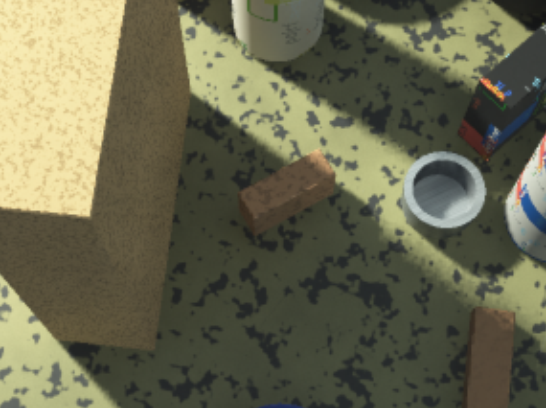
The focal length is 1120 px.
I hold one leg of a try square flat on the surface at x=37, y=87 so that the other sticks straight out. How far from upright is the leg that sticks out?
0°
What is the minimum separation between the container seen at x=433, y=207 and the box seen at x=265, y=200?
3.7 cm
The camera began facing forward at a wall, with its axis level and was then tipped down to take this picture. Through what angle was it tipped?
71°
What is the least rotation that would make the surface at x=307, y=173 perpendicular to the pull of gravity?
1°
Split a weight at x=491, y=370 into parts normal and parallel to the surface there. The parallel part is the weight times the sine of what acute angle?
0°
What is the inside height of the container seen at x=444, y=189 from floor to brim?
2.0 cm
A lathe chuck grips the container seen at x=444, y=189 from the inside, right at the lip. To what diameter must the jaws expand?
3.4 cm
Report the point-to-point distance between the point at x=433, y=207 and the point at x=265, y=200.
9.7 cm
